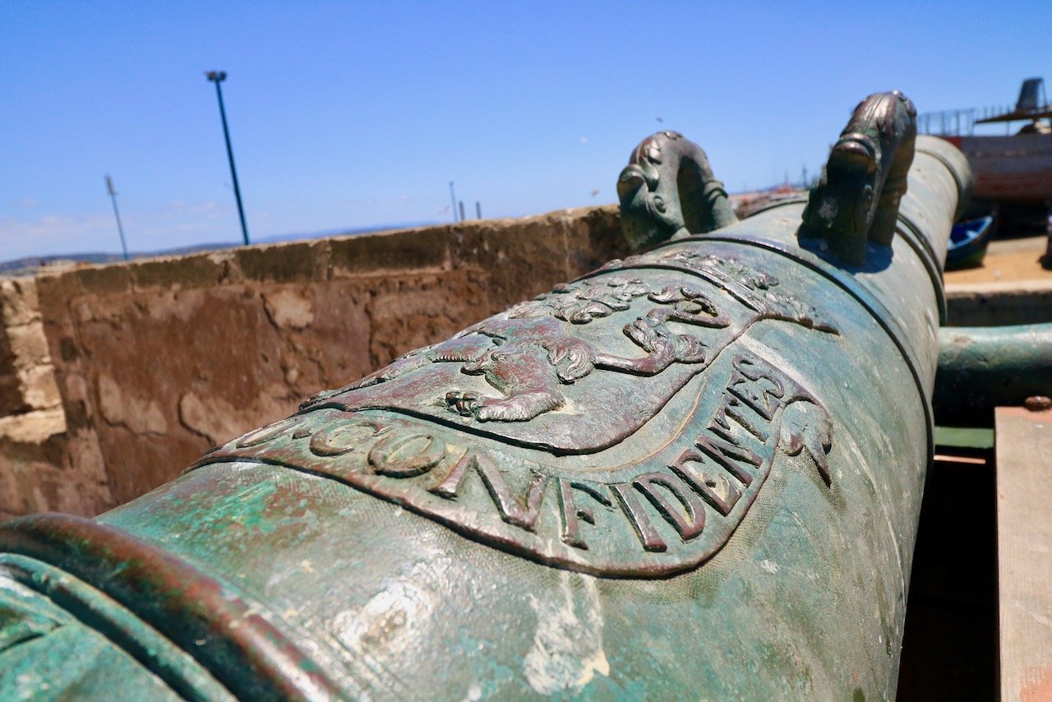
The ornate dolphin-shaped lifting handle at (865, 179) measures 8 centimetres across.
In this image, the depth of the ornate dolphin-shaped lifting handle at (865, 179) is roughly 94 centimetres.
